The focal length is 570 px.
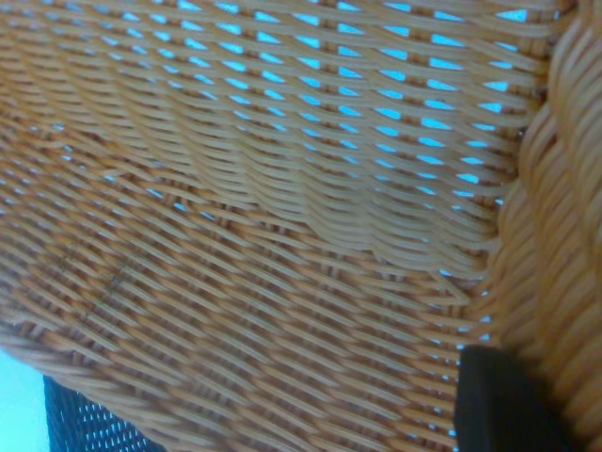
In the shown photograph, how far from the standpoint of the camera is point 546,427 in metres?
0.087

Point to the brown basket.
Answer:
(283, 236)

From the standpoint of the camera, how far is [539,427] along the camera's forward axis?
0.287 ft

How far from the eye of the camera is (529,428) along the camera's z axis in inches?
3.43
